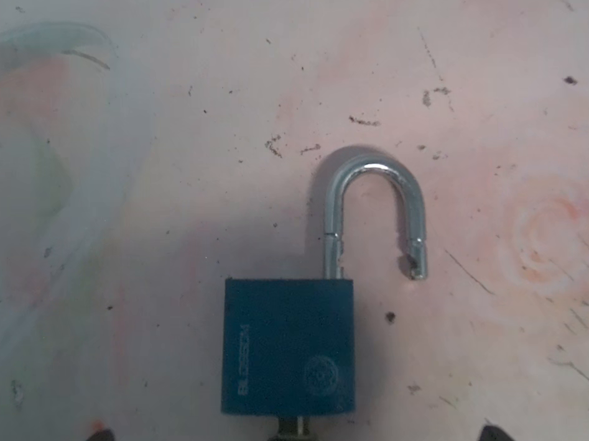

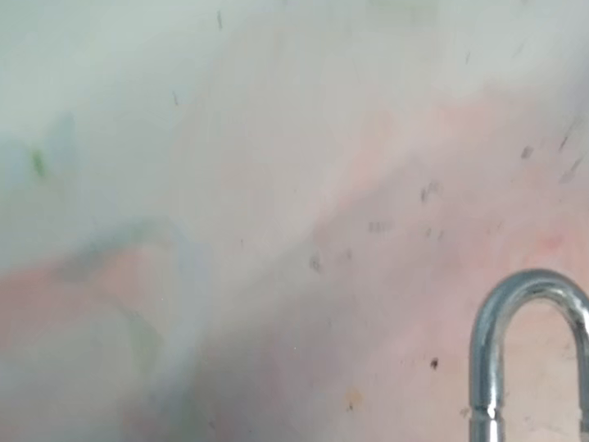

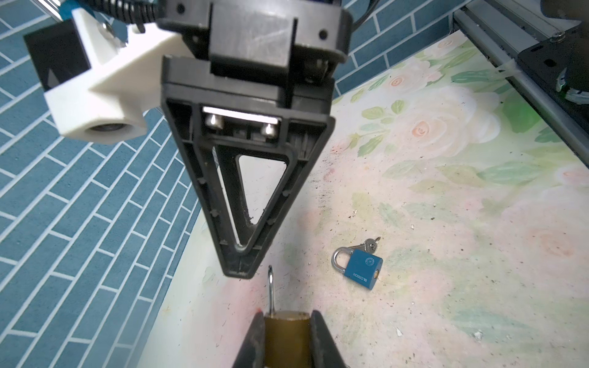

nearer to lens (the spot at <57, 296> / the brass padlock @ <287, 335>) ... brass padlock @ <287, 335>
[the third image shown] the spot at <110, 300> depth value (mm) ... 455
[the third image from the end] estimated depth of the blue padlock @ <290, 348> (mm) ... 118
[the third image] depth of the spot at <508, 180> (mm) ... 225
